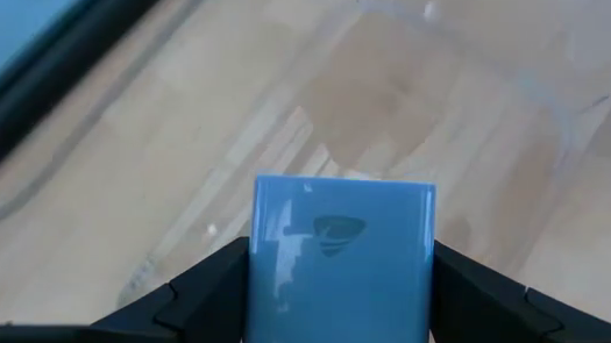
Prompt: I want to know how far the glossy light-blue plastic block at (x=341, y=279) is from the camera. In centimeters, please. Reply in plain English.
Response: The camera sees the glossy light-blue plastic block at (x=341, y=279) at a depth of 8.8 centimeters.

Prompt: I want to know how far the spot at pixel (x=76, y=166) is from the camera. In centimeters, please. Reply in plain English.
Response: The camera sees the spot at pixel (x=76, y=166) at a depth of 18.9 centimeters.

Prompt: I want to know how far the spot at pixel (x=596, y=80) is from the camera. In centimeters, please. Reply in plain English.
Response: The camera sees the spot at pixel (x=596, y=80) at a depth of 21.1 centimeters.

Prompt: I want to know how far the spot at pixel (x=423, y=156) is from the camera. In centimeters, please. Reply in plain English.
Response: The camera sees the spot at pixel (x=423, y=156) at a depth of 19.5 centimeters.

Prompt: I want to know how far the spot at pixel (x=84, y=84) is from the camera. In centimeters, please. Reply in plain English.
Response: The camera sees the spot at pixel (x=84, y=84) at a depth of 20.2 centimeters.

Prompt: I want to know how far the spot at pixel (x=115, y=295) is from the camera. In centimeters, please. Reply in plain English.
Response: The camera sees the spot at pixel (x=115, y=295) at a depth of 17.1 centimeters.

